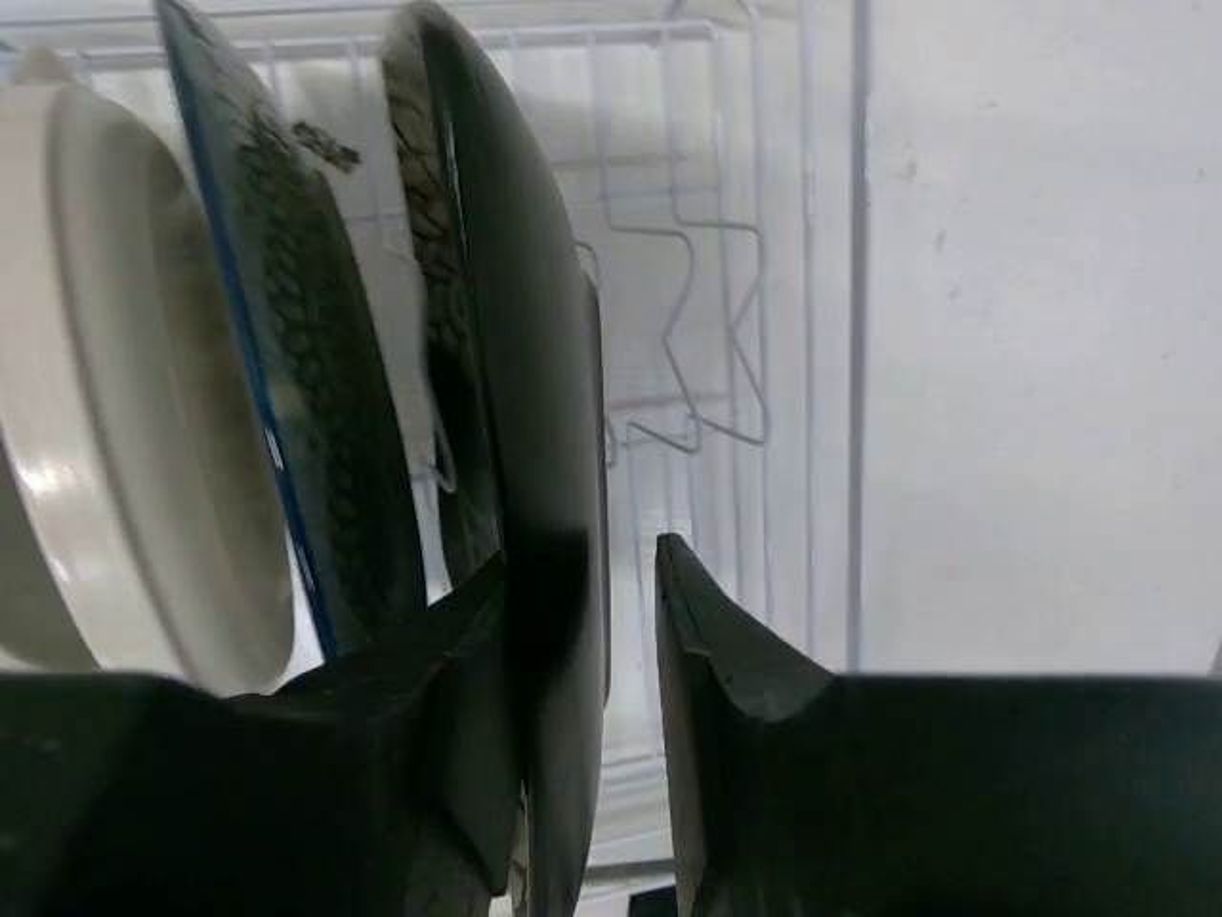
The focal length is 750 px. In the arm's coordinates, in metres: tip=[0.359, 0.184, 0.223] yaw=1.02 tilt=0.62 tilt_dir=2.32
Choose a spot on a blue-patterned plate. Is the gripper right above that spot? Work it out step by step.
Blue-patterned plate: pixel (298, 306)
Where the gripper would land: (592, 532)
Offset right in the image ~ -0.053 m
Offset up in the image ~ 0.047 m
Image right, in the arm's axes = (cos(yaw), sin(yaw)) = (cos(1.02), sin(1.02)) = (0.523, 0.852)
Image up, in the arm's axes = (-sin(yaw), cos(yaw)) = (-0.852, 0.523)
Move = offset right * image right + offset up * image up = -0.053 * (0.523, 0.852) + 0.047 * (-0.852, 0.523) = (-0.068, -0.021) m
Goal = tip + move = (0.359, 0.184) + (-0.068, -0.021) = (0.291, 0.163) m
Length of the move = sqrt((-0.068)**2 + (-0.021)**2) = 0.071 m
Lined up (within 0.02 m)? 0.071 >= 0.02, so no
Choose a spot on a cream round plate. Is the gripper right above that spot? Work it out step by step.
Cream round plate: pixel (138, 459)
Where the gripper would land: (592, 532)
Offset right in the image ~ -0.090 m
Offset up in the image ~ 0.016 m
Image right, in the arm's axes = (cos(yaw), sin(yaw)) = (cos(1.02), sin(1.02)) = (0.523, 0.852)
Image up, in the arm's axes = (-sin(yaw), cos(yaw)) = (-0.852, 0.523)
Move = offset right * image right + offset up * image up = -0.090 * (0.523, 0.852) + 0.016 * (-0.852, 0.523) = (-0.061, -0.068) m
Goal = tip + move = (0.359, 0.184) + (-0.061, -0.068) = (0.298, 0.116) m
Length of the move = sqrt((-0.061)**2 + (-0.068)**2) = 0.091 m
Lined up (within 0.02 m)? 0.091 >= 0.02, so no
